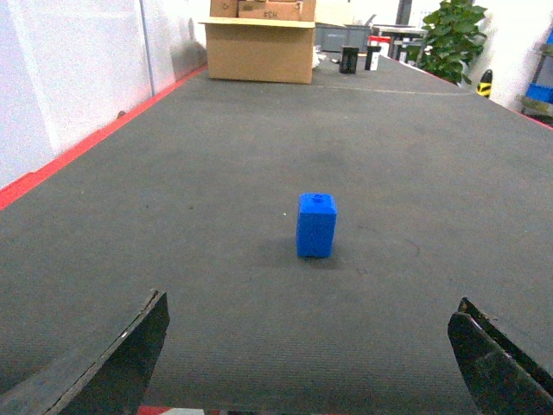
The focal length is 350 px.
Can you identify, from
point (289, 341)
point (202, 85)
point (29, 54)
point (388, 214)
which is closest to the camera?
point (289, 341)

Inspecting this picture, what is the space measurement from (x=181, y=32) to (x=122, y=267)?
1.507 m

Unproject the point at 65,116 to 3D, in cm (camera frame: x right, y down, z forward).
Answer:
(-49.4, -22.5, 78.8)

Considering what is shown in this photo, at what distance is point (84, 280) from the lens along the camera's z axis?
1.379 ft

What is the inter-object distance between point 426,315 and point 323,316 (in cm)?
11.9

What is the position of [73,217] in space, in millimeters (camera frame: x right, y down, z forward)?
(-326, 4, 540)

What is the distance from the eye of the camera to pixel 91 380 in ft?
0.221

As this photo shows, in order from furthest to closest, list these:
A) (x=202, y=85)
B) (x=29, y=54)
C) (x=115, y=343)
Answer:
(x=202, y=85), (x=29, y=54), (x=115, y=343)

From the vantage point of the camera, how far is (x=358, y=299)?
40.8cm

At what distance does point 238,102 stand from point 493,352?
1.251 m

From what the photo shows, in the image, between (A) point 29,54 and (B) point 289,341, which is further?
(A) point 29,54

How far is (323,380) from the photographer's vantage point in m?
0.335

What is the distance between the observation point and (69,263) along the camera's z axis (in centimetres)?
44.6

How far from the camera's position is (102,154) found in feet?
2.527

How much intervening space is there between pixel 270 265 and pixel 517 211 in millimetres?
468

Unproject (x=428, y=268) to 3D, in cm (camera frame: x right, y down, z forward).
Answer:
(19.6, 7.2, 46.2)

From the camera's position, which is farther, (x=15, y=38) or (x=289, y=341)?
(x=15, y=38)

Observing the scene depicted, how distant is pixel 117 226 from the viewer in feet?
1.707

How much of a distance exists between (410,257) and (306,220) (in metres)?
0.162

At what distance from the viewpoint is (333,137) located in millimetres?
938

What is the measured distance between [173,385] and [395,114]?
110.7 cm

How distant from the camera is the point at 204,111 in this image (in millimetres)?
1110

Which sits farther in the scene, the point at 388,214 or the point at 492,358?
the point at 388,214
